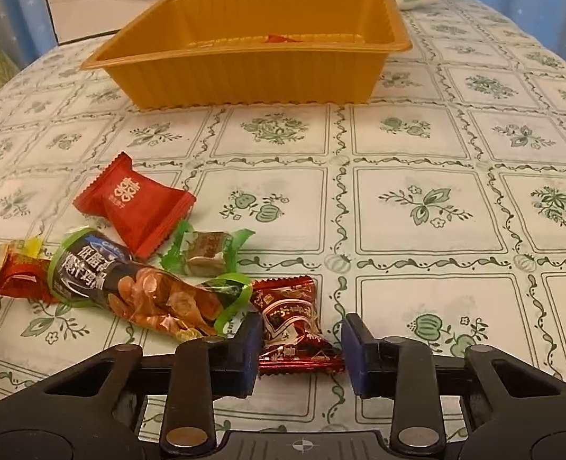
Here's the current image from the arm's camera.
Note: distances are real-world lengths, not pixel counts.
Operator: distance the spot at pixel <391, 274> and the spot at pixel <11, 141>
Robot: Around 40.2 centimetres
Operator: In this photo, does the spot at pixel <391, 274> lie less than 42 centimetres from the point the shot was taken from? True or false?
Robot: True
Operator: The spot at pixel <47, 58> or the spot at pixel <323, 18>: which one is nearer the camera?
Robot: The spot at pixel <323, 18>
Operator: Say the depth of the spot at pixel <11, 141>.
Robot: Around 35.0 centimetres
